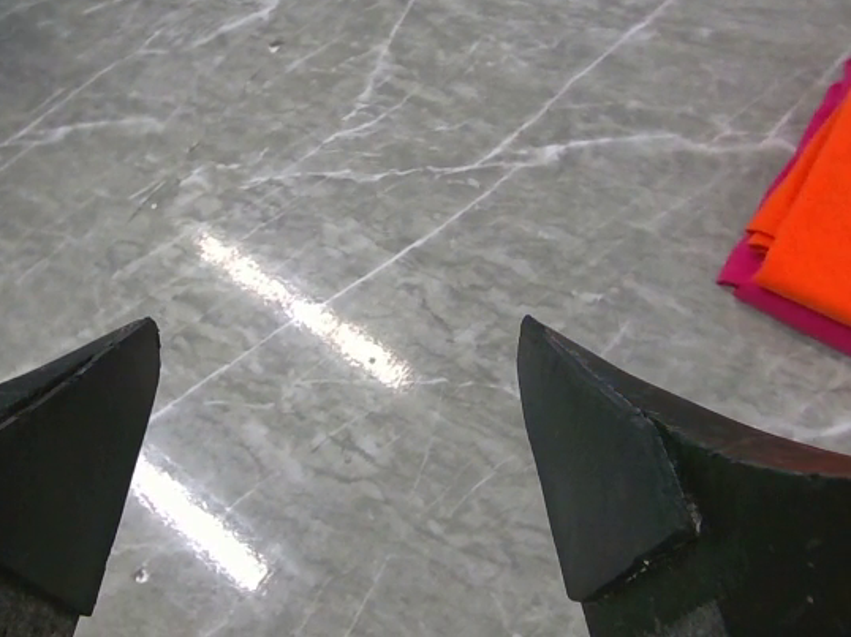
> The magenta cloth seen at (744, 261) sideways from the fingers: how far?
right 22 centimetres
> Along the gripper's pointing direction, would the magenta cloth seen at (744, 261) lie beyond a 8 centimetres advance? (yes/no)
yes
